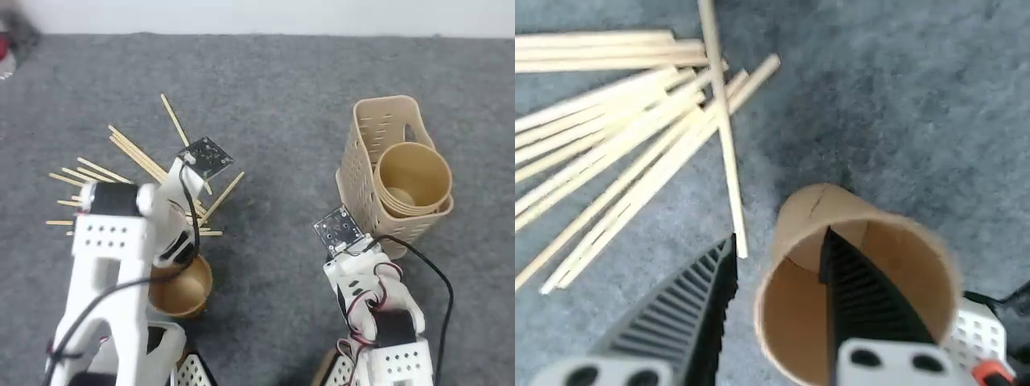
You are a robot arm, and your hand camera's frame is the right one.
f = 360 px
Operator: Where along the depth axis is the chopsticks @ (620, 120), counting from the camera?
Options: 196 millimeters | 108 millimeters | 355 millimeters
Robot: 196 millimeters
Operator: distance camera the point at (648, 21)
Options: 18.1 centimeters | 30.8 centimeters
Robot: 18.1 centimeters
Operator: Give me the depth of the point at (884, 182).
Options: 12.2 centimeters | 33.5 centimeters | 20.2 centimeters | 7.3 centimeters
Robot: 20.2 centimeters
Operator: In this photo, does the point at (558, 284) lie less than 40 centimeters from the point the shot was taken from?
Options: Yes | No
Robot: Yes
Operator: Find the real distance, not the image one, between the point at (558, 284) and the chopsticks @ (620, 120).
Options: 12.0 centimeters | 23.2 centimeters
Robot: 12.0 centimeters
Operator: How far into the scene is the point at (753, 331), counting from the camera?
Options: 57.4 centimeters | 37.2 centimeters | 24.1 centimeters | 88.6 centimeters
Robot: 24.1 centimeters
